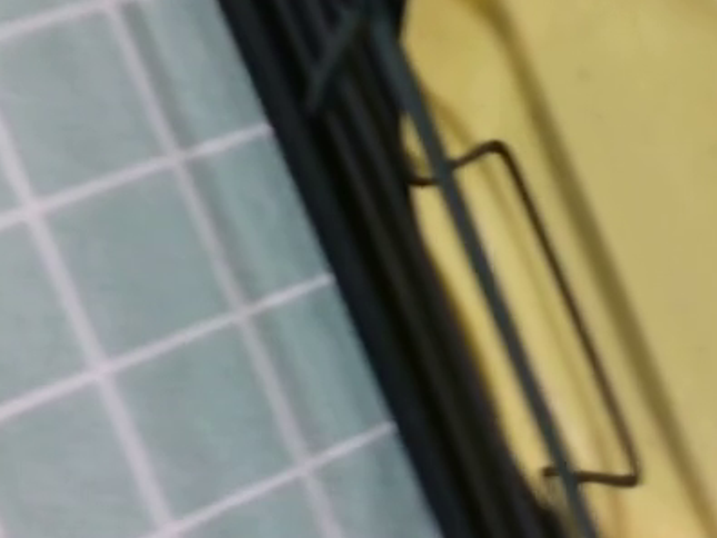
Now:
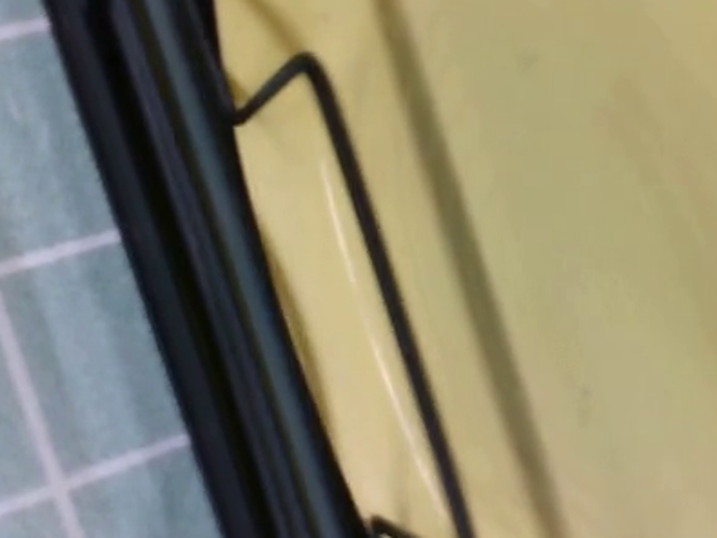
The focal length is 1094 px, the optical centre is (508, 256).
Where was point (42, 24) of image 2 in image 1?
[264, 128]
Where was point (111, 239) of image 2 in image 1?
[325, 280]
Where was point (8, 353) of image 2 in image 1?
[261, 370]
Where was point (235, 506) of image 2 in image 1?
[432, 473]
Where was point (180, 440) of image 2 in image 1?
[388, 427]
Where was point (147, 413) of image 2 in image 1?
[362, 408]
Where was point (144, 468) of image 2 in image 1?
[363, 448]
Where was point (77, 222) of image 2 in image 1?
[301, 270]
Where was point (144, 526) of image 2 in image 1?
[367, 493]
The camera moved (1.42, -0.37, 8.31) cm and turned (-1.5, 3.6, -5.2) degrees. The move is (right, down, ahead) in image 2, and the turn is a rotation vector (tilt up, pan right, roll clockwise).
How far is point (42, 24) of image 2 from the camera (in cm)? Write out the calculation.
In image 1: (264, 128)
Lens distortion: small
With the camera's turn undone = (264, 128) rotated by (1.5, -3.6, 5.2) degrees = (204, 71)
Parallax in x = 204 - 42 = 162 px
Pixels from centre = 204 - 508 = -304 px
Depth = (focal length * move right - pixels from centre * move ahead) / parallax = (1094 * 1.42 - (-304) * 8.31) / 162 = (1553.48 - (-2526.24)) / 162 = 4079.72 / 162 = 25.2 cm
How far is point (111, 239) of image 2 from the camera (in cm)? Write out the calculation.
In image 1: (325, 280)
Lens distortion: small
With the camera's turn undone = (325, 280) rotated by (1.5, -3.6, 5.2) degrees = (253, 231)
Parallax in x = 253 - 111 = 142 px
Pixels from centre = 253 - 508 = -255 px
Depth = (focal length * move right - pixels from centre * move ahead) / parallax = (1094 * 1.42 - (-255) * 8.31) / 142 = (1553.48 - (-2119.05)) / 142 = 3672.53 / 142 = 25.9 cm
